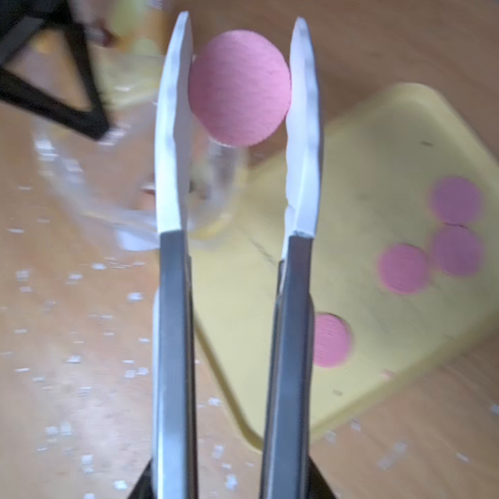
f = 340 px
> Which side of the image has the yellow tray near <402, 141> in it, left or right?
[1] right
[2] left
[1] right
> Which half of the photo could you skip when looking for the part of the yellow tray near <402, 141>, right or left?
[1] left
[2] right
[1] left
